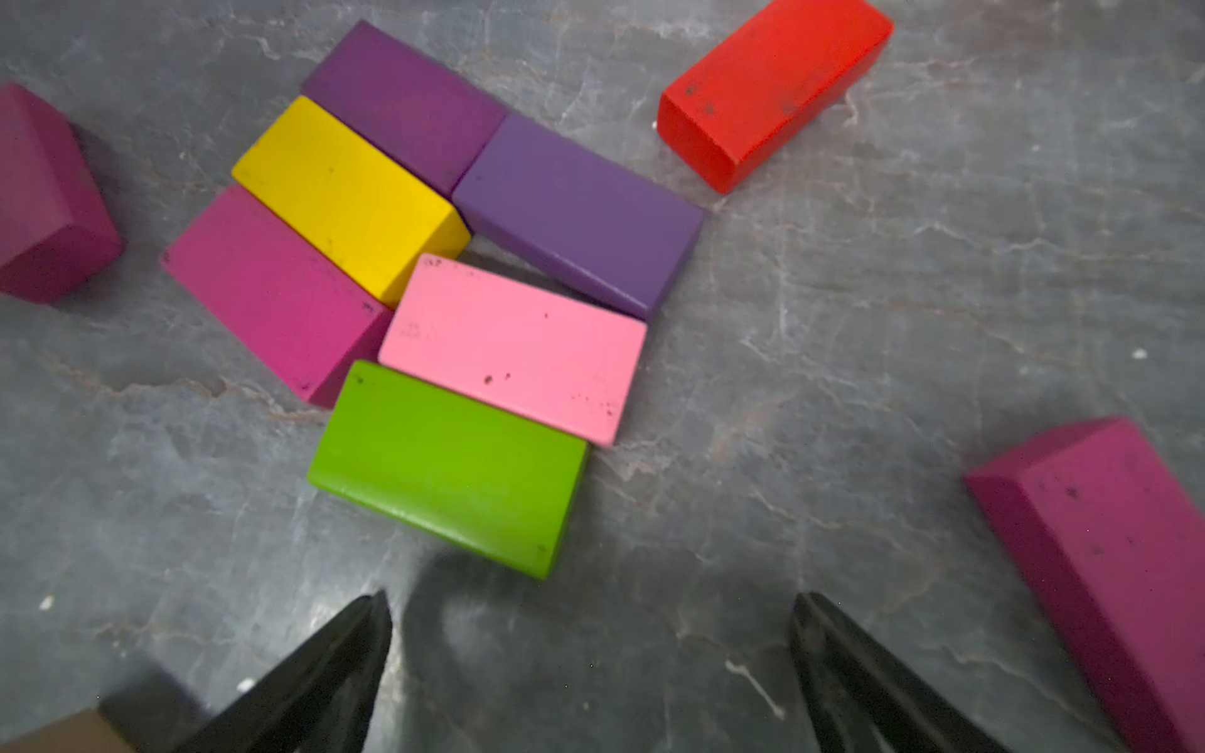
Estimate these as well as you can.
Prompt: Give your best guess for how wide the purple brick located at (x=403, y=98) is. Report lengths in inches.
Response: Roughly 1.2 in.

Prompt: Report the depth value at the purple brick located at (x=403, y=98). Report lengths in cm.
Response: Around 12.0 cm.

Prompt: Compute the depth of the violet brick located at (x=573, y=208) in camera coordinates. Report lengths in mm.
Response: The camera is 108 mm from the violet brick located at (x=573, y=208).

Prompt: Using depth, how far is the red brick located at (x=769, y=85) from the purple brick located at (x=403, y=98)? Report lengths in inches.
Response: Somewhere around 4.0 in.

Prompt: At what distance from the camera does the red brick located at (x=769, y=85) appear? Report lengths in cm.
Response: Roughly 11.2 cm.

